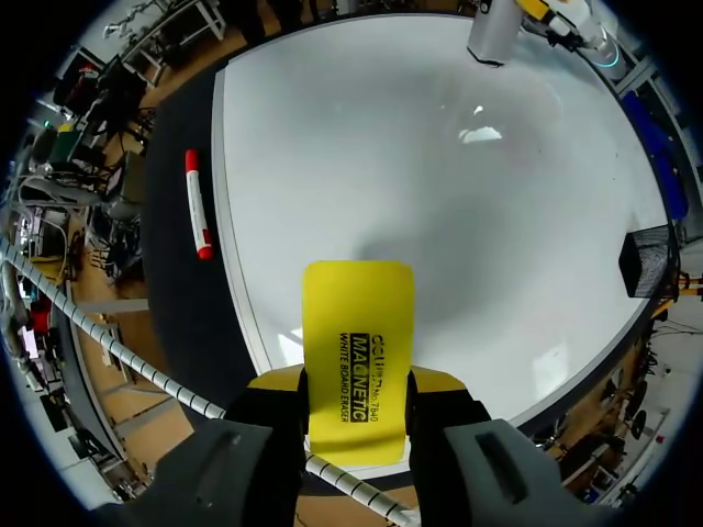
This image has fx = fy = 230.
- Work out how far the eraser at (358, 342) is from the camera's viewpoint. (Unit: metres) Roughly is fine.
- In camera coordinates, the eraser at (358, 342) has a depth of 0.09 m.
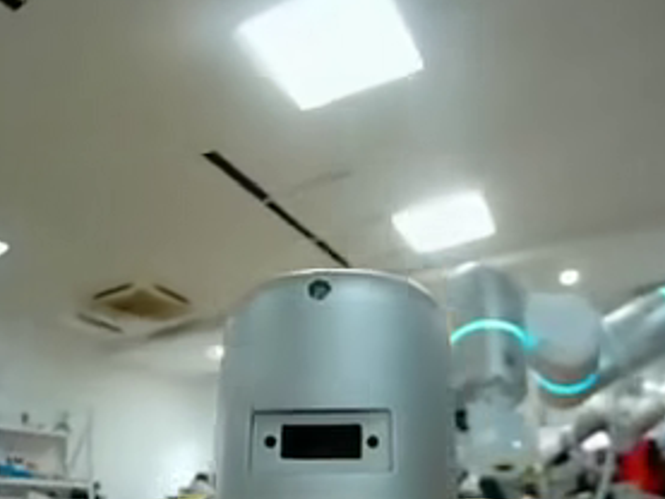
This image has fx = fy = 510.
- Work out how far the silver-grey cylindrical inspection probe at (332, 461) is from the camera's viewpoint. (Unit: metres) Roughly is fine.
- In camera coordinates, the silver-grey cylindrical inspection probe at (332, 461) has a depth of 0.08 m.
